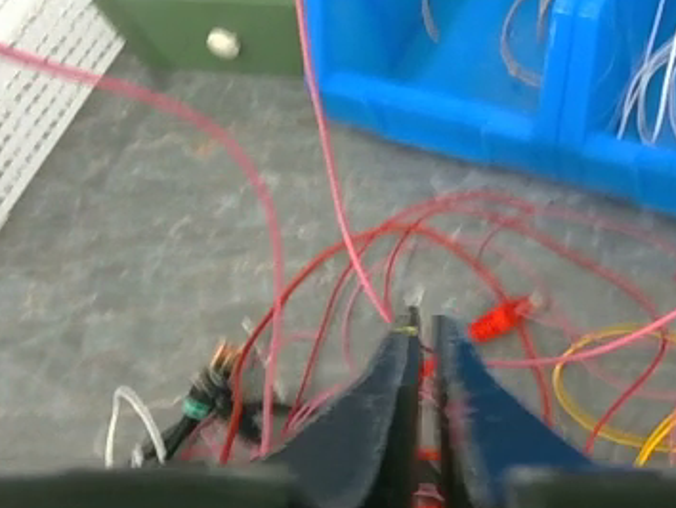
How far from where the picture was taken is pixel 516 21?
0.48m

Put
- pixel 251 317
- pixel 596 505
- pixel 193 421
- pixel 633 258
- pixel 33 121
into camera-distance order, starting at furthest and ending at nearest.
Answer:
pixel 33 121 > pixel 251 317 > pixel 193 421 > pixel 633 258 > pixel 596 505

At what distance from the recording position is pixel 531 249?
0.40 metres

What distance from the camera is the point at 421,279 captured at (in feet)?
1.34

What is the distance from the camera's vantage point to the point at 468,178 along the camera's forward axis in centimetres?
43.0

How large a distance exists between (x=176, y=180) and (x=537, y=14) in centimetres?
26.0

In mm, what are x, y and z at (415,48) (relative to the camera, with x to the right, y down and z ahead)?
(52, -136, 488)

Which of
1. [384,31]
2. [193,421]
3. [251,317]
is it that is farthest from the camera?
[384,31]

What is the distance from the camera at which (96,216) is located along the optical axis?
19.98 inches

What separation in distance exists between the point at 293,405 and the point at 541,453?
31.9 centimetres

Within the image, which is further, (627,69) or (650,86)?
(650,86)

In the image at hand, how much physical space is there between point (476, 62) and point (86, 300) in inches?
11.13

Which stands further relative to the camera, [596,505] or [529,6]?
[529,6]

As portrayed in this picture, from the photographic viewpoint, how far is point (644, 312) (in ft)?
1.18

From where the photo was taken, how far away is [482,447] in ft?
0.27

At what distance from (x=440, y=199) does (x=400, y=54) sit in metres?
0.11

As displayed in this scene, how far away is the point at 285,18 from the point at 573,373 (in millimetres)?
271

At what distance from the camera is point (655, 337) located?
1.147ft

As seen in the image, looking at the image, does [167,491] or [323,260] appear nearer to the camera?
[167,491]

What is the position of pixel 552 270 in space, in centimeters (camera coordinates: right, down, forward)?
(11.4, 0.9, 38.6)

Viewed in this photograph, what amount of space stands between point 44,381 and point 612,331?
319mm

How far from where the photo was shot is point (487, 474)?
7.4 centimetres

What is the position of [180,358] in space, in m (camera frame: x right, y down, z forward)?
(-0.086, 0.058, 0.433)
